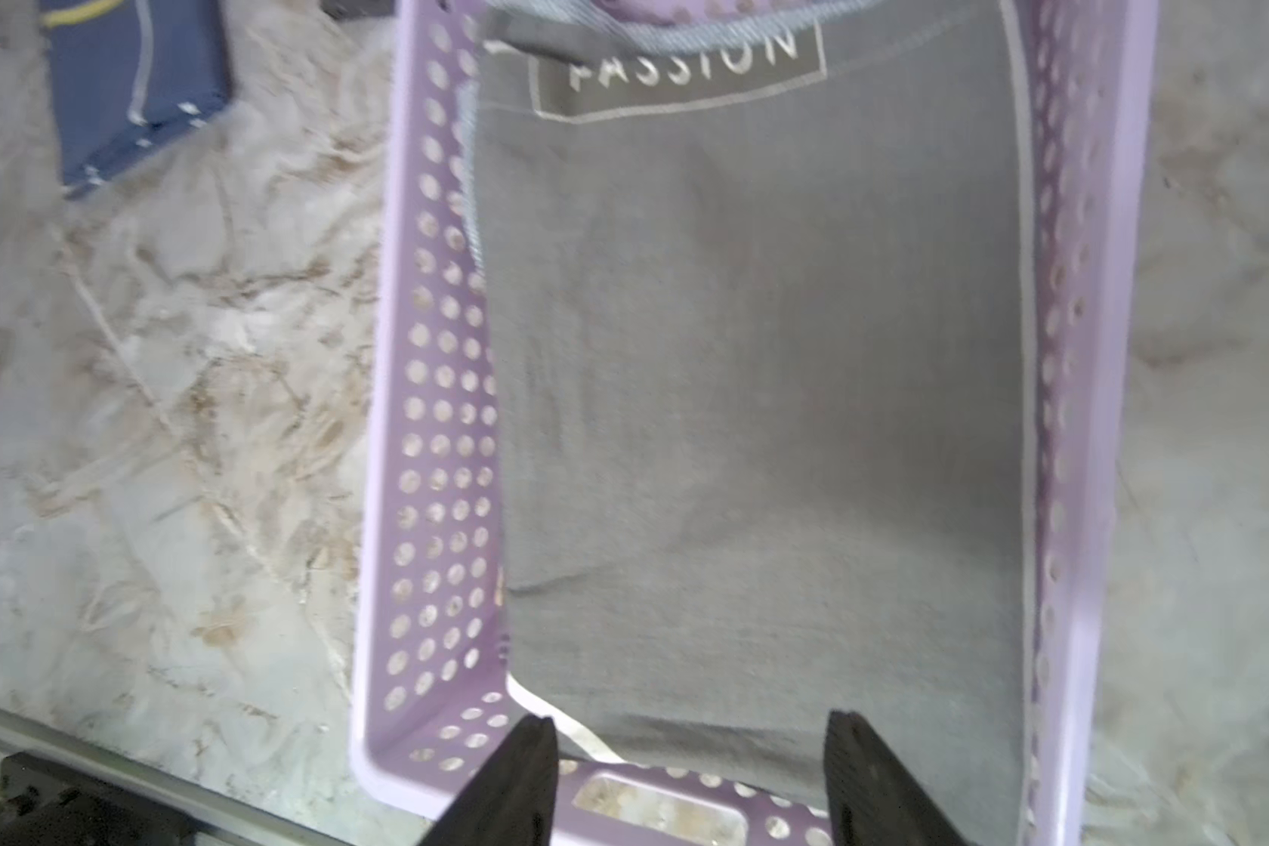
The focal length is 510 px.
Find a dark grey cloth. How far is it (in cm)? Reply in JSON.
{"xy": [757, 272], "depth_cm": 18.1}
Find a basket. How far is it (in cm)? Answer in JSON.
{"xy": [429, 674], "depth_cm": 23.0}
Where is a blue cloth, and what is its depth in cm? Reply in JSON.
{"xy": [137, 64], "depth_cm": 34.9}
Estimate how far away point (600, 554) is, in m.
0.21
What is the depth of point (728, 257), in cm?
18.3
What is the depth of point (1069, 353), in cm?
14.9
